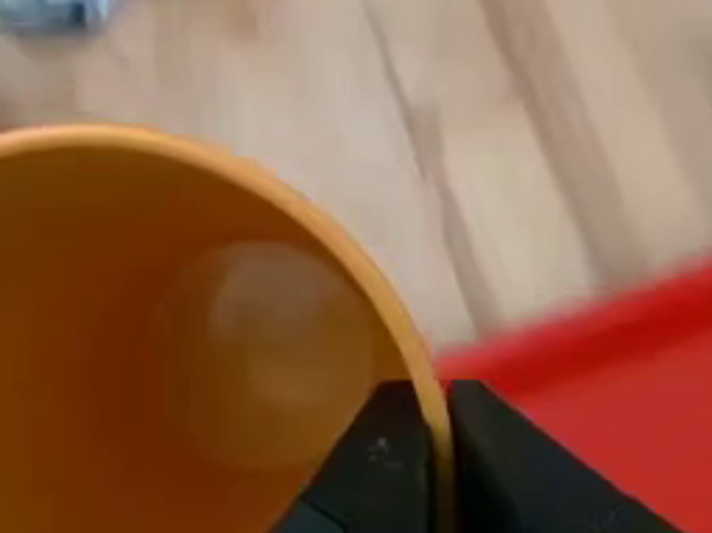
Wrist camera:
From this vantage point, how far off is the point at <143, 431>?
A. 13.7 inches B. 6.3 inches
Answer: B.
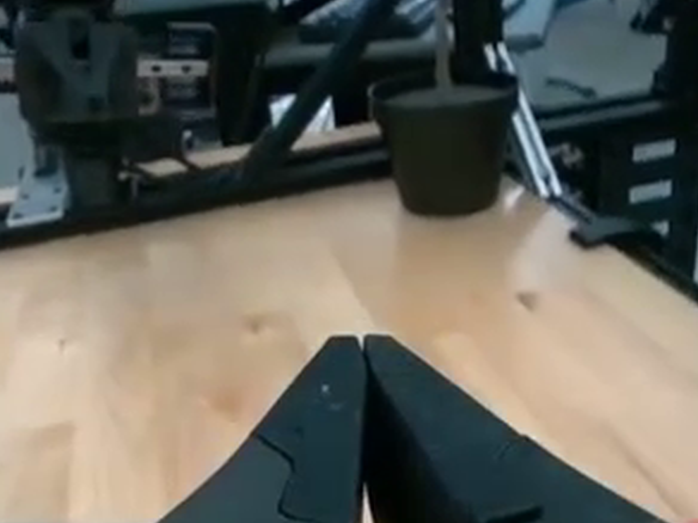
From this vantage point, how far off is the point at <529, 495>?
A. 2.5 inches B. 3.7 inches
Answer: A.
